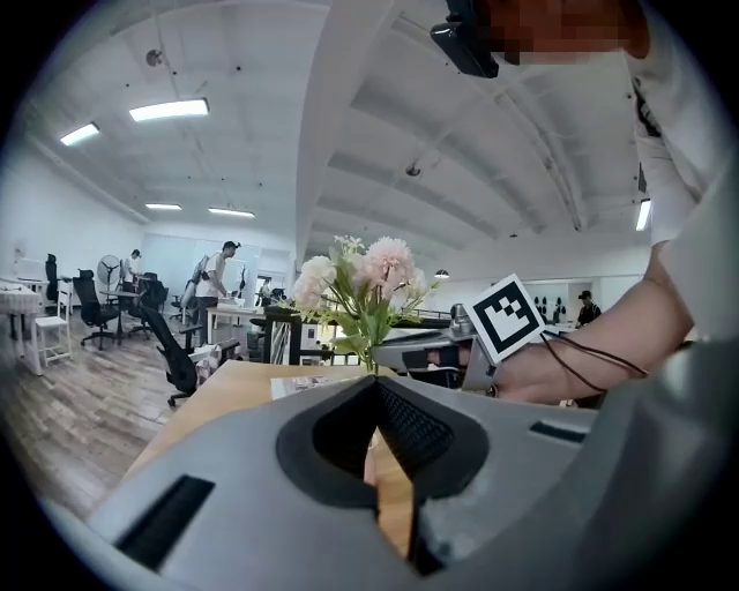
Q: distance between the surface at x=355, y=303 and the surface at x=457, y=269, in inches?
276.0 in

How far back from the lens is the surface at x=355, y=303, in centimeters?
19.2 cm

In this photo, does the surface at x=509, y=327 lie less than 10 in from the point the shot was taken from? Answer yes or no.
yes

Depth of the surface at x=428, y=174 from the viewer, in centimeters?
301.8 cm

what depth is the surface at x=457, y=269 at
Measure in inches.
247.3 in

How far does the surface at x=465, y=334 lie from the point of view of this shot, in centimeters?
16.2 cm

